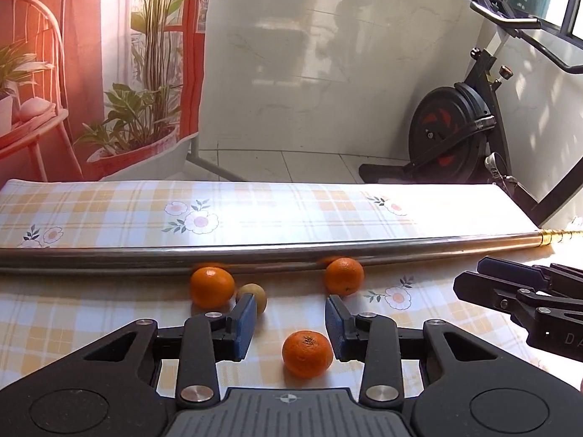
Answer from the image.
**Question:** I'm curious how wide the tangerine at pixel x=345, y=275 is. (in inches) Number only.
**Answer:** 1.5

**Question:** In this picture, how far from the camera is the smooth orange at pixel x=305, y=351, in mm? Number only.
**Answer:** 218

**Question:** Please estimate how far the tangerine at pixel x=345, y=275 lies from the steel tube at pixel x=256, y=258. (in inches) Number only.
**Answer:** 3.2

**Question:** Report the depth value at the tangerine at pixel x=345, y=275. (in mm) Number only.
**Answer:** 280

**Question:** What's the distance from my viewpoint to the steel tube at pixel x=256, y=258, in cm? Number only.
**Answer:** 28.5

